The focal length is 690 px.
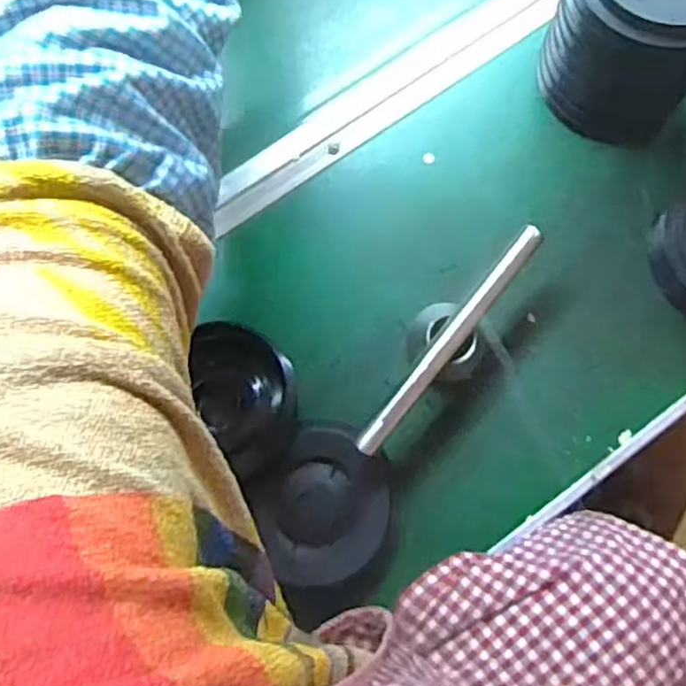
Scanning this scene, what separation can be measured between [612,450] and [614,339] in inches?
3.45

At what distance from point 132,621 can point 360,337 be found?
14.72 inches

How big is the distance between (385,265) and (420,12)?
0.767ft

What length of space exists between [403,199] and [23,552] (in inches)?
17.03

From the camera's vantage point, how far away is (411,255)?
1.864 ft

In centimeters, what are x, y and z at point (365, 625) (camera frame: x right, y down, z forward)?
(1.5, 15.7, 41.6)

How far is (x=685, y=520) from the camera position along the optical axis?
621 millimetres

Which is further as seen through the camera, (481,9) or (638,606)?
(481,9)

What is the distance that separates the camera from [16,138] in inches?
10.98

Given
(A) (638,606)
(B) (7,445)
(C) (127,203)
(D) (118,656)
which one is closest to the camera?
(D) (118,656)

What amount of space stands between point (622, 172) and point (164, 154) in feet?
1.31

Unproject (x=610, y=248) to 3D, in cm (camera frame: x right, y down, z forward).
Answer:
(22.0, -7.8, 54.7)

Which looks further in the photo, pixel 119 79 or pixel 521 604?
pixel 521 604

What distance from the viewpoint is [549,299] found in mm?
555

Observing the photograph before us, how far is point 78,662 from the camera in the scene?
189 millimetres

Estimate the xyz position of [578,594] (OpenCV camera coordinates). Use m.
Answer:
(0.159, 0.166, 0.474)

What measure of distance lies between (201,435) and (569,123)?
1.401 feet

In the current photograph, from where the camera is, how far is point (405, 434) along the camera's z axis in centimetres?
55.2

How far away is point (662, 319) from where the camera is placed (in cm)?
54.4

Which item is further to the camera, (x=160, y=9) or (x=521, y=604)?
(x=521, y=604)

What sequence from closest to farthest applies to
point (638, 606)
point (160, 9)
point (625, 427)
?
point (160, 9)
point (638, 606)
point (625, 427)

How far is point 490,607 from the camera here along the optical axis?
0.48 meters

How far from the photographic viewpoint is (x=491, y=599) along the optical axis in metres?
0.48
